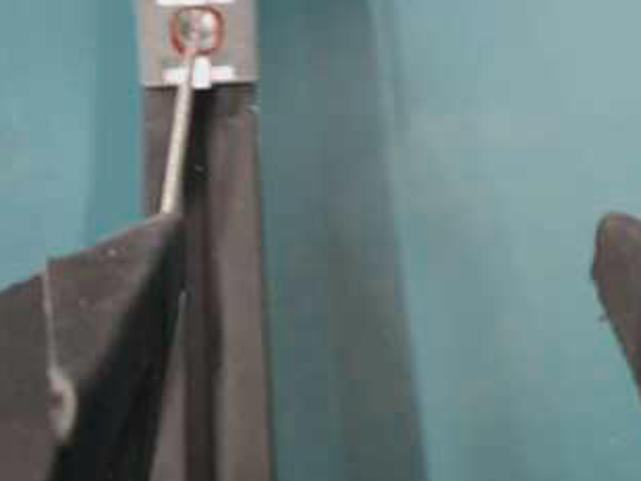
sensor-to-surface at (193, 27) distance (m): 0.221
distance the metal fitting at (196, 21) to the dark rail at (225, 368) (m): 0.058
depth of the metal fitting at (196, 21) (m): 0.219
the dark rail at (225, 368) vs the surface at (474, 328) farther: surface at (474, 328)
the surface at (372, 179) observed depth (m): 0.270
